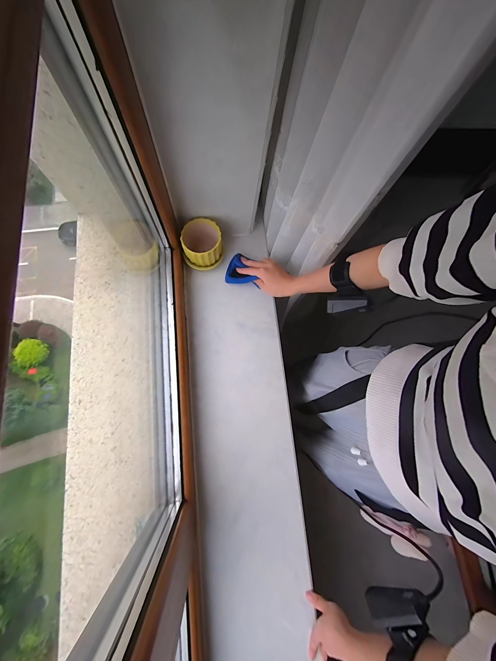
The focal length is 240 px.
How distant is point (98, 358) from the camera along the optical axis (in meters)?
0.539

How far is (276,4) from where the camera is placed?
0.765 feet

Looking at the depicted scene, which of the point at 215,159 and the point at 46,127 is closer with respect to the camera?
the point at 46,127

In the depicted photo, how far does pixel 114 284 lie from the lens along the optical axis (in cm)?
57.2

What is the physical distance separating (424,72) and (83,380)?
27.61 inches

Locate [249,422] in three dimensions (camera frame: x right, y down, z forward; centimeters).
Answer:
(0.2, 19.2, 50.1)

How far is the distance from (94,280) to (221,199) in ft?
1.168

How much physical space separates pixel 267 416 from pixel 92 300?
0.479 meters

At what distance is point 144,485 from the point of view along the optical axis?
1.546 feet

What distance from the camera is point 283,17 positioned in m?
0.243

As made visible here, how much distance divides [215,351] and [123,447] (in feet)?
0.900

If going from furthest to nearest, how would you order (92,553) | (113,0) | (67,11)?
(92,553), (113,0), (67,11)

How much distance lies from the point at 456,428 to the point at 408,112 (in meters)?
0.334

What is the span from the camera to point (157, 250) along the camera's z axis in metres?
0.521

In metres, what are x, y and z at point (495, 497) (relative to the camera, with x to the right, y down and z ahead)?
(0.190, 0.128, 0.185)

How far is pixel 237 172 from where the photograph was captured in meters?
0.437

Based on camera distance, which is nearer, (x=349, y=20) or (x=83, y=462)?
(x=349, y=20)

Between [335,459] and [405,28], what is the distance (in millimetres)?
601

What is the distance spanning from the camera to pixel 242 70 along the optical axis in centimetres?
29.4

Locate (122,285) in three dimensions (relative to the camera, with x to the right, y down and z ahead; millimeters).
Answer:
(-297, -107, 570)

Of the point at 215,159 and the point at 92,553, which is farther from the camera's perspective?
the point at 92,553

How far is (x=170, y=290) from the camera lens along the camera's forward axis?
0.510 meters

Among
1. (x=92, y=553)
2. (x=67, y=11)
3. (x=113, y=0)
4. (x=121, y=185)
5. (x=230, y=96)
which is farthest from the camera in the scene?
(x=92, y=553)
